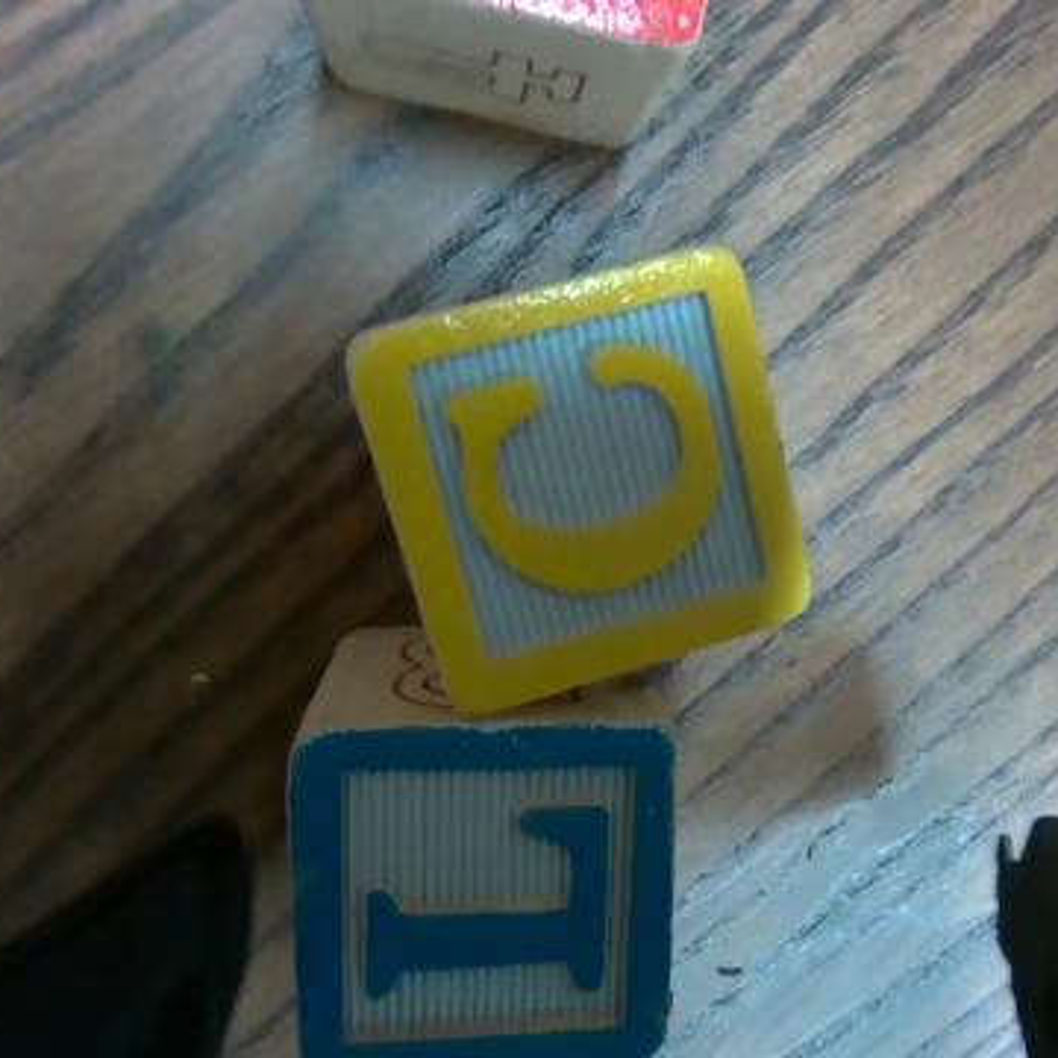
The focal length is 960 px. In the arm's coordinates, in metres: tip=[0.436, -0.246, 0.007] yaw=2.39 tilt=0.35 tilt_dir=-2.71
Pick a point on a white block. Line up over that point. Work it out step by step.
White block: pixel (559, 69)
Spot straight below the gripper: (609, 868)
Error right in the picture ≈ -0.005 m
Error up in the picture ≈ 0.072 m
Picture right, in the arm's axes = (cos(yaw), sin(yaw)) = (cos(2.39), sin(2.39)) = (-0.731, 0.683)
Picture up, in the arm's axes = (-sin(yaw), cos(yaw)) = (-0.683, -0.731)
Move = error right × picture right + error up × picture up = -0.005 × (-0.731, 0.683) + 0.072 × (-0.683, -0.731) = (-0.046, -0.056) m
New position = tip + move = (0.436, -0.246) + (-0.046, -0.056) = (0.390, -0.302) m
Distance to move = √((-0.046)² + (-0.056)²) = 0.072 m
Lined up before the move (within 0.02 m)? 0.072 ≥ 0.02, so no
